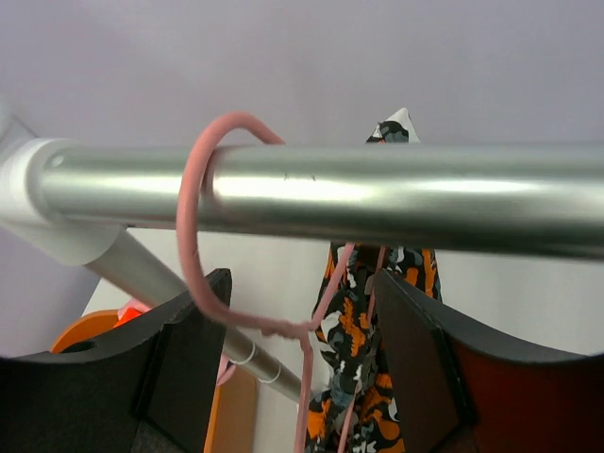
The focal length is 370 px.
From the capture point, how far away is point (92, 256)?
0.127 metres

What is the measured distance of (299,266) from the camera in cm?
67.6

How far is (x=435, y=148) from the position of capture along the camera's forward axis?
0.215ft

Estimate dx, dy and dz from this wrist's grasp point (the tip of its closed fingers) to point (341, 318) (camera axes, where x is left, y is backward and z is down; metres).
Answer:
(-0.028, -0.121, 0.045)

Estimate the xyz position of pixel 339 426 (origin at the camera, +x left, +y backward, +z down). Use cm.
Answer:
(-2.1, -23.5, 12.5)

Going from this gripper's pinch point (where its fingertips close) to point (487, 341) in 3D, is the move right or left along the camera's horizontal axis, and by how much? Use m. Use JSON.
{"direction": "right", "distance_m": 0.040}

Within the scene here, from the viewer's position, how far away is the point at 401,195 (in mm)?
63

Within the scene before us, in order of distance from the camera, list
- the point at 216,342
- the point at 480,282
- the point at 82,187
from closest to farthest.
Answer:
the point at 82,187 → the point at 216,342 → the point at 480,282

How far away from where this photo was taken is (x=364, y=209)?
66 mm

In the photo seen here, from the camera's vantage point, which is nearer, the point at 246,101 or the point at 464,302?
the point at 246,101

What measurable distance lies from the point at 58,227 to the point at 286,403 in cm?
51.8

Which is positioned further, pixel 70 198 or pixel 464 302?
pixel 464 302

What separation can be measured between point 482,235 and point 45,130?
0.762 metres

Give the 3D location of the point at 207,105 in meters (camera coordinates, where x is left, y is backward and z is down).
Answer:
(0.134, -0.499, -0.170)

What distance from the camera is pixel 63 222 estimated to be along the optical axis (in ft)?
0.321

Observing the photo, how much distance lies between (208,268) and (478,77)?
0.559m

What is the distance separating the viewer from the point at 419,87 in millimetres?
407

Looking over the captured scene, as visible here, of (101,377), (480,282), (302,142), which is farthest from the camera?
(480,282)

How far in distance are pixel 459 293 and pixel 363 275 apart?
383 mm

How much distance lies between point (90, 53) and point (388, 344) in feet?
1.714

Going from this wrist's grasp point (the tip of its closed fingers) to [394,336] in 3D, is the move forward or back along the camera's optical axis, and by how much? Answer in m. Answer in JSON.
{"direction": "back", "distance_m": 0.032}

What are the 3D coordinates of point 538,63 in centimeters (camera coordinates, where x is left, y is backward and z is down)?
(-22.7, -35.7, -16.3)

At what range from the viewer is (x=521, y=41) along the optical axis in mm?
344

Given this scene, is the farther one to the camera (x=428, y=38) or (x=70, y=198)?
(x=428, y=38)

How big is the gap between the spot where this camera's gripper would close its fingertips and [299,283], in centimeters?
51.3

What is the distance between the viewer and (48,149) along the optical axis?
0.093 m

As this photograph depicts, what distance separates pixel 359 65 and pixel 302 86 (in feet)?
0.244
